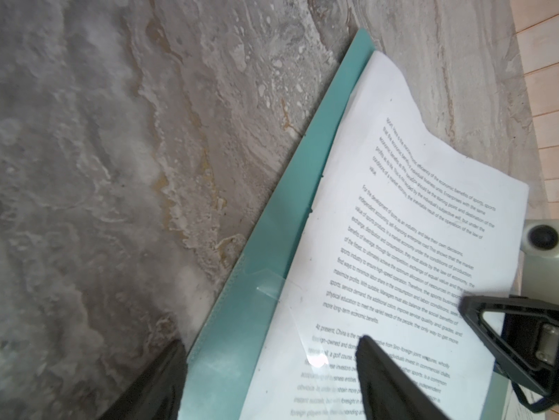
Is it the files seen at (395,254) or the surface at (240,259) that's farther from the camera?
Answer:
the files seen at (395,254)
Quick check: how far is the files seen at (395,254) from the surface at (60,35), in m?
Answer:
roughly 0.195 meters
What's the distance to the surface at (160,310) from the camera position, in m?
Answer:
roughly 0.090 meters
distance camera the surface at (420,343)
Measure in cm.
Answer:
roughly 17.6 centimeters
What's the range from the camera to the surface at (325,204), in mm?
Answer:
roughly 135 millimeters
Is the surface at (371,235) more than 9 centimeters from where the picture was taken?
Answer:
yes
